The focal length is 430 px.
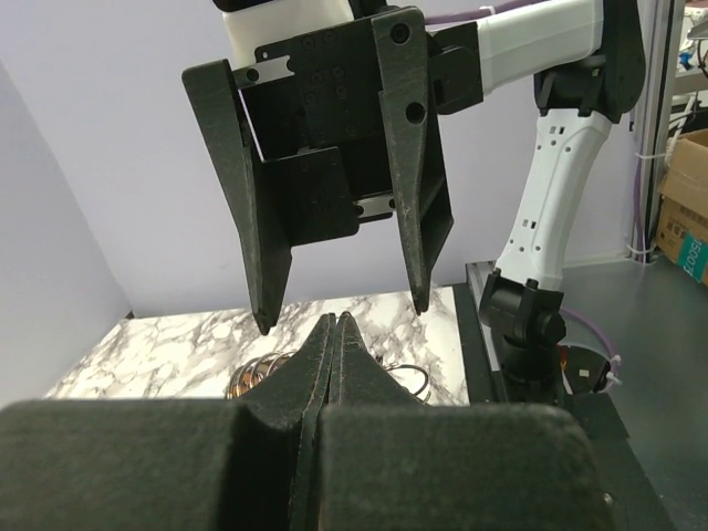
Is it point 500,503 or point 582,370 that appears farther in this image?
point 582,370

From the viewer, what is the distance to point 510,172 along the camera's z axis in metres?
0.750

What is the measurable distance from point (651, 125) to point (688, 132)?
0.354 ft

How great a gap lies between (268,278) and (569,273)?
2.317 ft

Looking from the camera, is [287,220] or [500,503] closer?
[500,503]

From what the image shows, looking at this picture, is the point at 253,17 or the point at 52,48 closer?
the point at 253,17

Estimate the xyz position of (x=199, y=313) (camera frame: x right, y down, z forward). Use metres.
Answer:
(-0.325, 0.088, 0.893)

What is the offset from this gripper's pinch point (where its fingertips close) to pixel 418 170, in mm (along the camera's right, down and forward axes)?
(31, -59, 25)

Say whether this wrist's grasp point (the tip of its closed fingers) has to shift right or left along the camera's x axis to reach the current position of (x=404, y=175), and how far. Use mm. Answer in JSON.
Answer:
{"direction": "right", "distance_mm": 25}

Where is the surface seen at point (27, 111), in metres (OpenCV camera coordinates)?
(-0.588, -0.284, 0.763)

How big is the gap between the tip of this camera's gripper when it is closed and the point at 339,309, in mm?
661

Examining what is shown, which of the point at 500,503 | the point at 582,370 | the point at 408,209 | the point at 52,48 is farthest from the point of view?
the point at 52,48

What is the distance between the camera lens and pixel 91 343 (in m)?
0.858

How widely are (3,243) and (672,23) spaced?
3.471 ft

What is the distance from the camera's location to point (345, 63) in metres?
0.194

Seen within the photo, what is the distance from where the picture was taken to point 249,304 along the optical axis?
3.052 feet

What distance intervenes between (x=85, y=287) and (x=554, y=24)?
0.898 metres

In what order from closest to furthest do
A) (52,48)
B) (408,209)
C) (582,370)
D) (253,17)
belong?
(408,209) → (253,17) → (582,370) → (52,48)

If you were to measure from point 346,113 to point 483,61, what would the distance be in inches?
7.19

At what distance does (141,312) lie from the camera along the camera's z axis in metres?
0.981

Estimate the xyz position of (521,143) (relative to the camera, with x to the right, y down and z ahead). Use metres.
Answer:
(0.276, -0.214, 0.724)

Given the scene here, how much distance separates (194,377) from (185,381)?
0.014 m

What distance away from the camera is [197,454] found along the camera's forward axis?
0.031 m

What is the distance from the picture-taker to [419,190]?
17.4 cm

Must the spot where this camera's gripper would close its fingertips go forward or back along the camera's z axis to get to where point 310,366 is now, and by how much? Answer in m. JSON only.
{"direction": "back", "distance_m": 0.052}

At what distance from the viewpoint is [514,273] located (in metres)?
0.493

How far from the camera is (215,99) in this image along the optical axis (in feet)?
0.616
